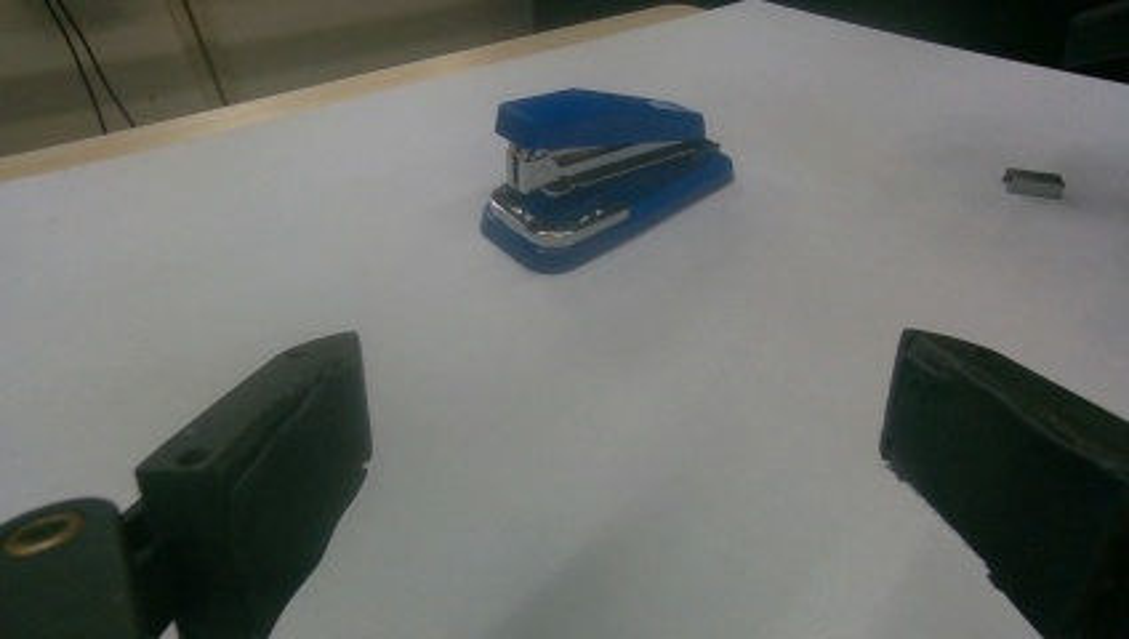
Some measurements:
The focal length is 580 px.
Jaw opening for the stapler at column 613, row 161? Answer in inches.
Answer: Around 2.7 in across.
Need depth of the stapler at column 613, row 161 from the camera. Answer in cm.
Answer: Estimated at 26.4 cm.
